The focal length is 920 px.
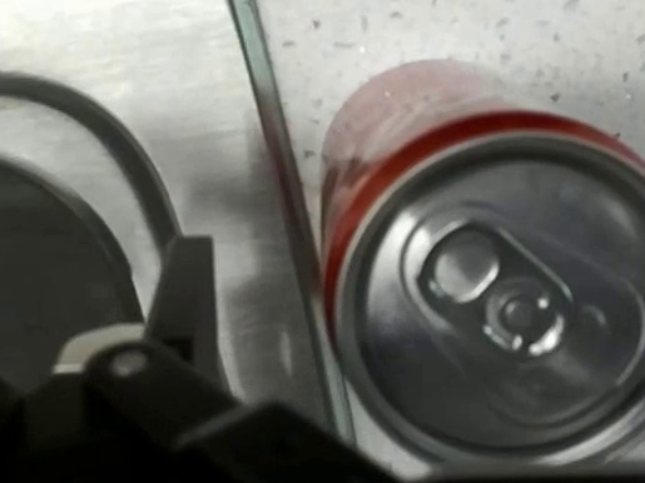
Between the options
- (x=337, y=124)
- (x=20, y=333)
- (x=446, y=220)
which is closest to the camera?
(x=446, y=220)

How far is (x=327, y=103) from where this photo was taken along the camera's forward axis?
229 mm

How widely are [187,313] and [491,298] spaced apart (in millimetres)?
46

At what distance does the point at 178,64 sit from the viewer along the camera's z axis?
0.223 meters

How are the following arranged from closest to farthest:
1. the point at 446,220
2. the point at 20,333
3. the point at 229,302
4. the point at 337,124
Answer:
the point at 446,220 < the point at 337,124 < the point at 229,302 < the point at 20,333

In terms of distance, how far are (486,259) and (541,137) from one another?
20 mm

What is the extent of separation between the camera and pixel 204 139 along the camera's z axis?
0.229 metres

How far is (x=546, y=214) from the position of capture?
0.137 metres

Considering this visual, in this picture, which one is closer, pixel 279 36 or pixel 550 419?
pixel 550 419

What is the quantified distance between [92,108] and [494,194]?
12.5cm

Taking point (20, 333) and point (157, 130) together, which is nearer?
point (157, 130)

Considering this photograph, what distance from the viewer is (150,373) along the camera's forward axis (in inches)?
4.53

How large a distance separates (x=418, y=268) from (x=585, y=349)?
2.8 cm

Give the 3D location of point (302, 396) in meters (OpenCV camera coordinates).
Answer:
(-0.006, 0.041, 0.248)

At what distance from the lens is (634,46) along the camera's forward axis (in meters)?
0.228

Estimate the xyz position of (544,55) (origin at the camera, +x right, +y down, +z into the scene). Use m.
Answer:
(0.055, -0.046, 0.228)

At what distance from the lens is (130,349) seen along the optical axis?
0.118 metres

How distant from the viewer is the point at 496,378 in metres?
0.143

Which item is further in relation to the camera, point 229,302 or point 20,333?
point 20,333

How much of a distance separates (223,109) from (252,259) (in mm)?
40

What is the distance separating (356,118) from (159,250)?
0.068 meters

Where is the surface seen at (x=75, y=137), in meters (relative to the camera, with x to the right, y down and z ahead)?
(-0.063, -0.027, 0.229)

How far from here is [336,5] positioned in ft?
0.731
